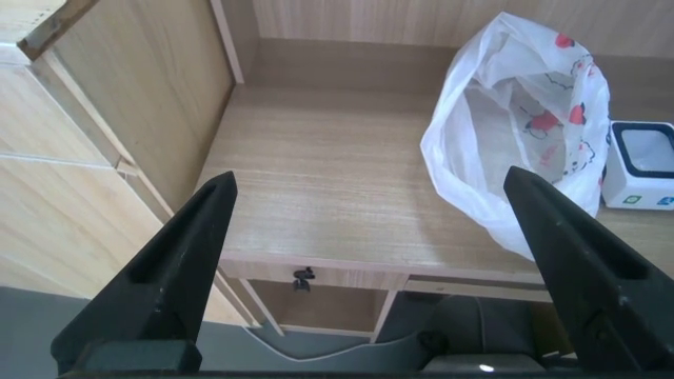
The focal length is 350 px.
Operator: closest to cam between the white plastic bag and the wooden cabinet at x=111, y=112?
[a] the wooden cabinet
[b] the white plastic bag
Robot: a
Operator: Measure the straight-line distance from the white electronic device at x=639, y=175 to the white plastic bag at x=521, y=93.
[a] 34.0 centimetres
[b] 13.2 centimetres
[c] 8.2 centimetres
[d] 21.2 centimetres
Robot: d
